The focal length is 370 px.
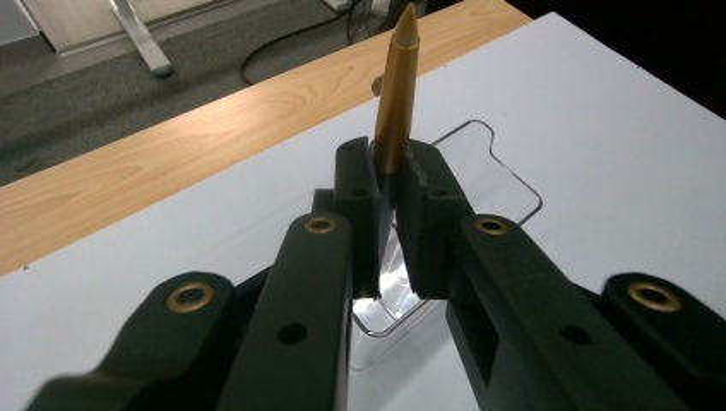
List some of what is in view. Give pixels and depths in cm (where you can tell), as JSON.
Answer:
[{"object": "slim golden-brown pointed stick", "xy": [398, 84], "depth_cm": 9.3}, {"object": "clear tray", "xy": [504, 175]}]

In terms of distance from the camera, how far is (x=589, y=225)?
30.3 centimetres

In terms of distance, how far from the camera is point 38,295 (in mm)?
242

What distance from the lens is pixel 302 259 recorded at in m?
0.070

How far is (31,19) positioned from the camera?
1.287 meters

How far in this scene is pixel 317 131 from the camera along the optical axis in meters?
0.337

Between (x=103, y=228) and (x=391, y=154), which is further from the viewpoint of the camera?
(x=103, y=228)

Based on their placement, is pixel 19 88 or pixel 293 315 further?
pixel 19 88

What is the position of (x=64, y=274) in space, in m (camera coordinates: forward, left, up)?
(0.251, 0.203, -0.047)

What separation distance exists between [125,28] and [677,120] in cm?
162.3

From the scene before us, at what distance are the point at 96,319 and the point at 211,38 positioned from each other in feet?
4.656

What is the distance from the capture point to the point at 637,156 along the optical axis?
0.347 metres

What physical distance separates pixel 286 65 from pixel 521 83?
111.9 centimetres

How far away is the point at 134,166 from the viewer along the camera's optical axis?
0.325 metres

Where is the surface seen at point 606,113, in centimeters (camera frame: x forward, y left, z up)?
(37.5, -24.8, 9.3)

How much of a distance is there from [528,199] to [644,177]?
0.206 metres

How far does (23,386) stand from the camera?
21.5 centimetres

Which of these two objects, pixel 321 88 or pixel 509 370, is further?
pixel 321 88
